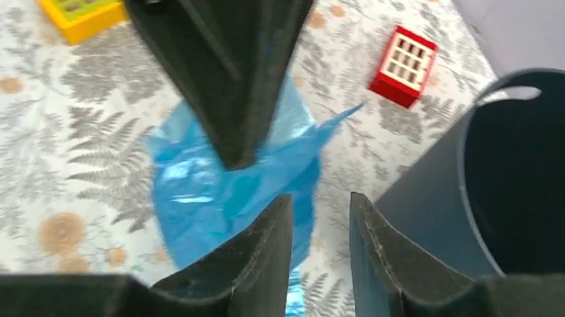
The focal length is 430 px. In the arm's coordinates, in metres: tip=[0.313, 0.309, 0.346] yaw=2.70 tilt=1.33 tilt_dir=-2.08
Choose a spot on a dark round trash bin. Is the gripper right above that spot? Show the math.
Dark round trash bin: at (552, 181)
Where the gripper would land: (240, 301)
Error right in the image ≈ 0.274 m
Error up in the image ≈ 0.101 m
Image right, in the arm's axes = (cos(yaw), sin(yaw)) = (cos(2.70), sin(2.70)) = (-0.904, 0.427)
Image up, in the arm's axes = (-sin(yaw), cos(yaw)) = (-0.427, -0.904)
Move = error right × image right + error up × image up = 0.274 × (-0.904, 0.427) + 0.101 × (-0.427, -0.904) = (-0.291, 0.026) m
Goal = tip + move = (0.313, 0.309) + (-0.291, 0.026) = (0.022, 0.335) m
Length of the move = √((-0.291)² + 0.026²) = 0.292 m
Lined up (within 0.02 m)? 0.292 ≥ 0.02, so no
